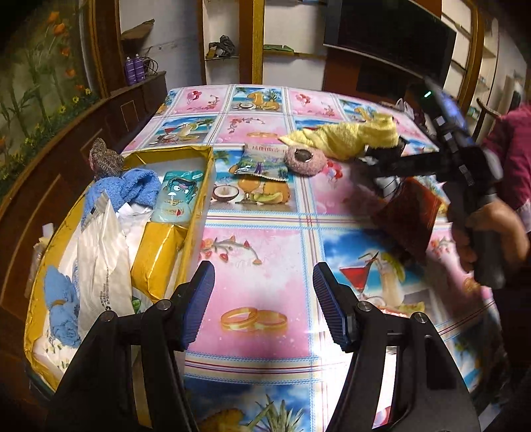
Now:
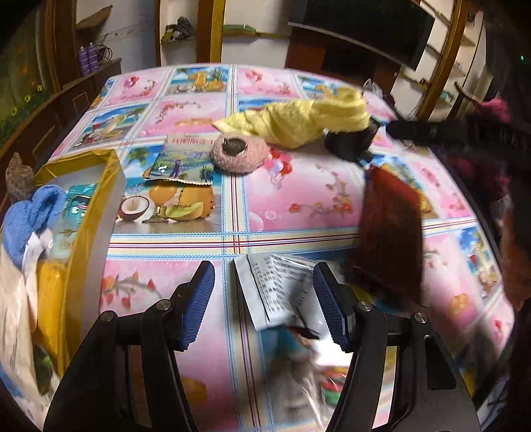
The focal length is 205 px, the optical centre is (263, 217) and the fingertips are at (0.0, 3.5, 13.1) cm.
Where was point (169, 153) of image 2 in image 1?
[252, 156]
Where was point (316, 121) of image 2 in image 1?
[362, 139]
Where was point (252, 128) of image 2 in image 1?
[312, 144]
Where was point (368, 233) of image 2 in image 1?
[398, 220]
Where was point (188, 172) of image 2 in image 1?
[268, 171]
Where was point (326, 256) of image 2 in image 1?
[371, 232]
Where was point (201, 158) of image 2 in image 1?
[277, 162]
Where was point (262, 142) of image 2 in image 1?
[321, 154]
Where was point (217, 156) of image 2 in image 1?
[291, 161]
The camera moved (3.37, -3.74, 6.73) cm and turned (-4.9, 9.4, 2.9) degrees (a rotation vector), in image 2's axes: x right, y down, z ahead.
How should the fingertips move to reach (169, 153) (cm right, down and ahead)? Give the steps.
Match in image 1: (252, 156)
Lens distortion: too large to triangulate
Depth ≈ 18.9 cm
Right of the camera ≈ -9.7 cm
Down from the camera ≈ -6.6 cm
Offset = (right, down, depth) - fingertips = (-9.7, -6.6, 18.9) - (0.0, 3.5, 13.1) = (-9.7, -10.1, 5.8) cm
If I closed now, would that point be between the fingertips? no
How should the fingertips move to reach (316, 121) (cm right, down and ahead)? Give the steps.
Match in image 1: (362, 139)
Lens distortion: too large to triangulate
Depth ≈ 19.6 cm
Right of the camera ≈ 5.7 cm
Down from the camera ≈ -10.2 cm
Offset = (right, down, depth) - fingertips = (5.7, -10.2, 19.6) - (0.0, 3.5, 13.1) = (5.7, -13.7, 6.5) cm
If I closed now, would that point be between the fingertips? no
